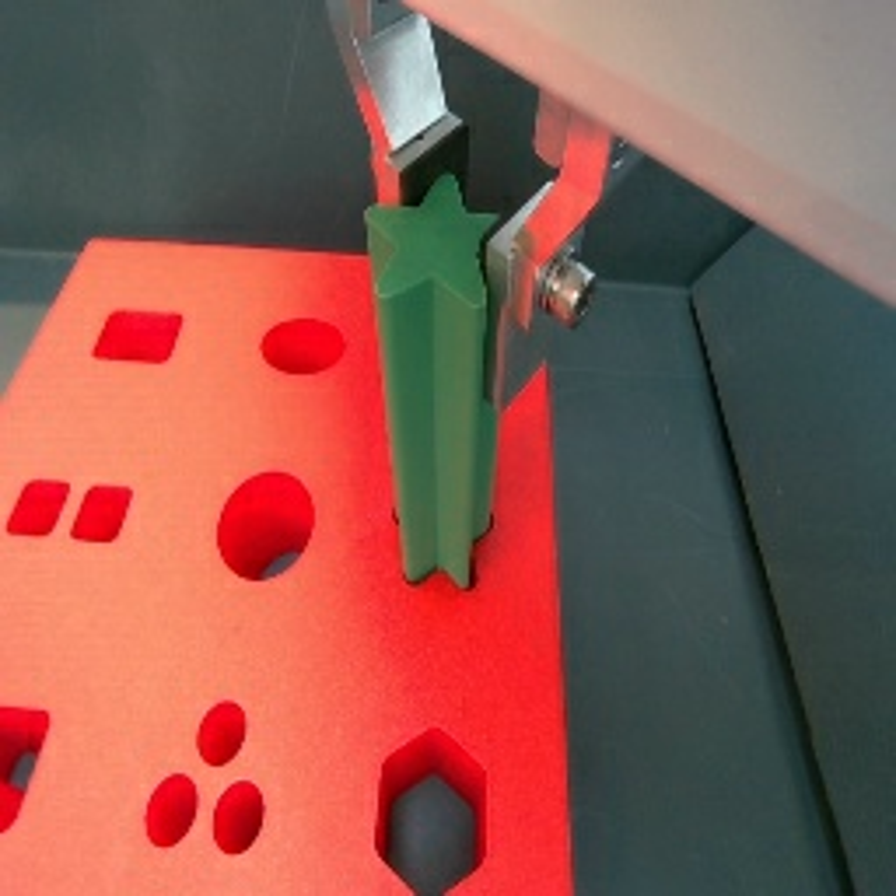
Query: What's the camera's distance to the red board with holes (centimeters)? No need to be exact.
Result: 18 cm
